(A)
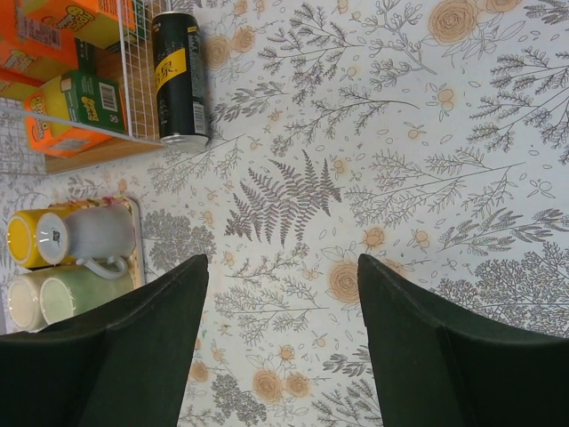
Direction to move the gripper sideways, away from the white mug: right.
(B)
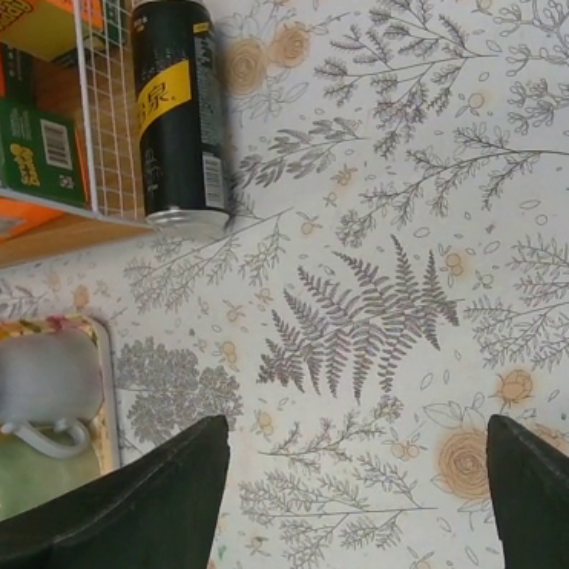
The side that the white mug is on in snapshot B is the left.
